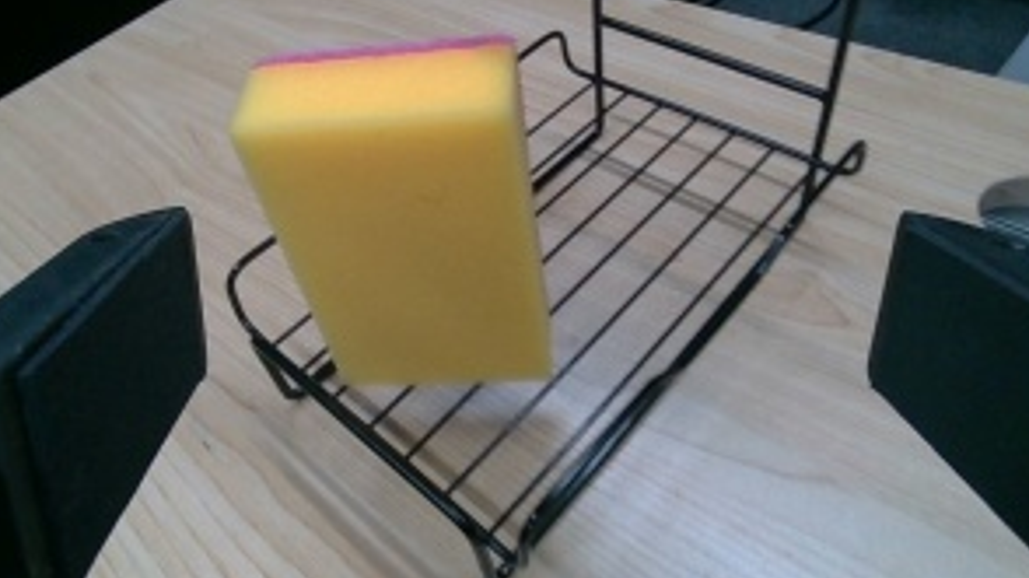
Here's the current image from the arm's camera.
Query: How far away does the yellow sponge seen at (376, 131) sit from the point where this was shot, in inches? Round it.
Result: Its depth is about 7 in.
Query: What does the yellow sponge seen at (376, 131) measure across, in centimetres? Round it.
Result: The yellow sponge seen at (376, 131): about 7 cm.
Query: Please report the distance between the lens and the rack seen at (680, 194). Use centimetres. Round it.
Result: That's 34 cm.
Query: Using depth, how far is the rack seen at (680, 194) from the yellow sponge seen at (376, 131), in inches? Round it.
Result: 8 in
